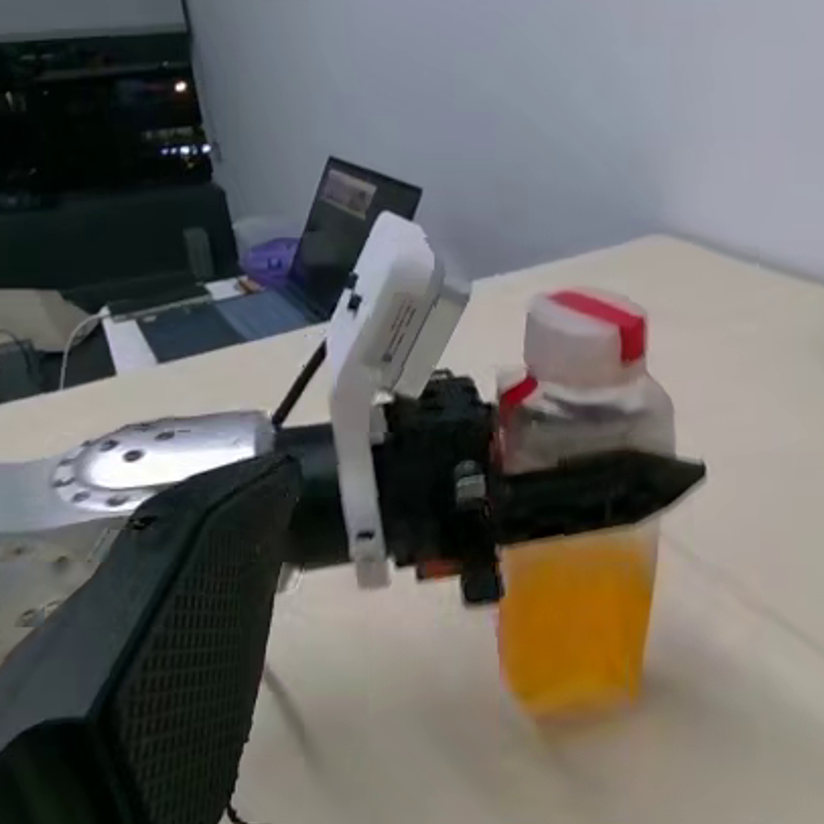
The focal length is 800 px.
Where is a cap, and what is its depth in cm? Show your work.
Location: (581, 333)
Opposite edges: (526, 338), (646, 338)
Span in the image = 646 - 526 = 120 px
Actual span ≈ 3.8 cm
Distance = focal length · actual span / span in the image = 800 · 3.8 / 120 = 25.3 cm
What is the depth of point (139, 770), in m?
0.059
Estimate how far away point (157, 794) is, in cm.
6.2
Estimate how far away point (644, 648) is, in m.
0.329
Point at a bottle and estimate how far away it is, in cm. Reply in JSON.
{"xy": [579, 624], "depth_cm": 30.1}
